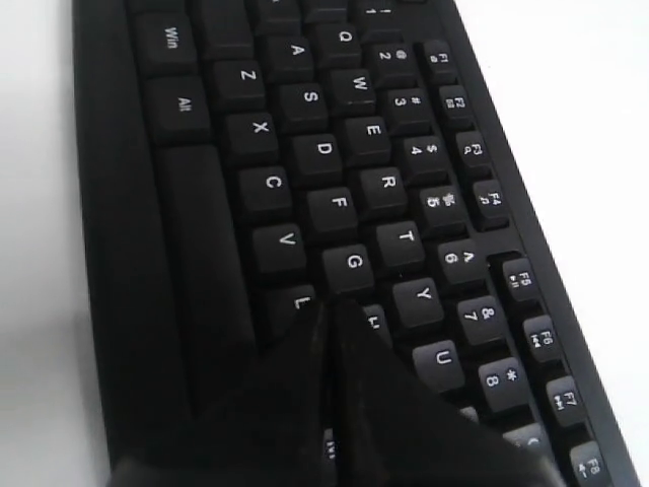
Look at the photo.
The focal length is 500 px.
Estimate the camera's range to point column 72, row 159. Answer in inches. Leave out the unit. 6.1
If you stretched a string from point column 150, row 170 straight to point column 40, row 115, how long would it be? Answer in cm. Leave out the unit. 4.3
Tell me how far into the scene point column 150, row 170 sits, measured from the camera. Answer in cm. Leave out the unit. 14.6
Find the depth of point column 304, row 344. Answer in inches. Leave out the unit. 3.6
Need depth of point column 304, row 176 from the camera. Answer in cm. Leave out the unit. 15.6
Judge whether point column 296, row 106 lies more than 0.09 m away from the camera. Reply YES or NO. YES
